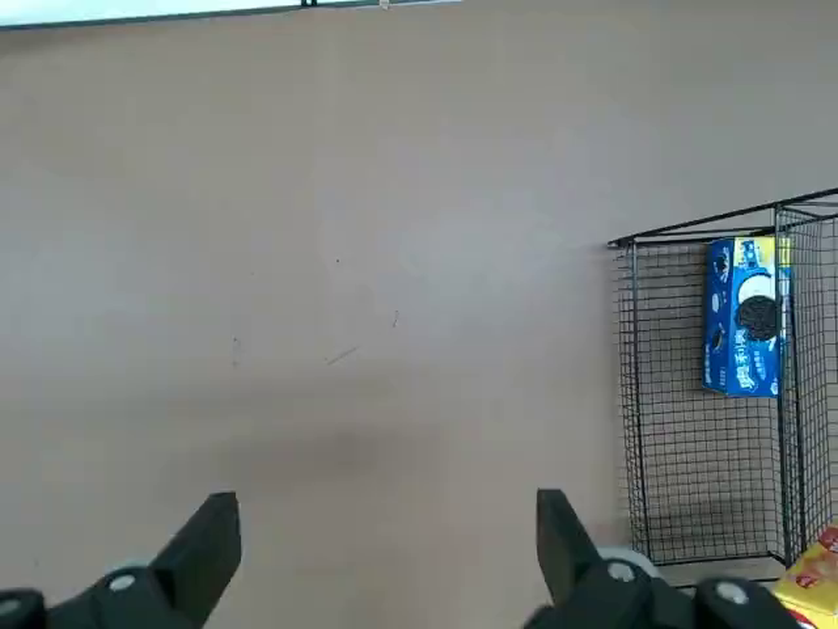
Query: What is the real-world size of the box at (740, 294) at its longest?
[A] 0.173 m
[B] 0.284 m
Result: [A] 0.173 m
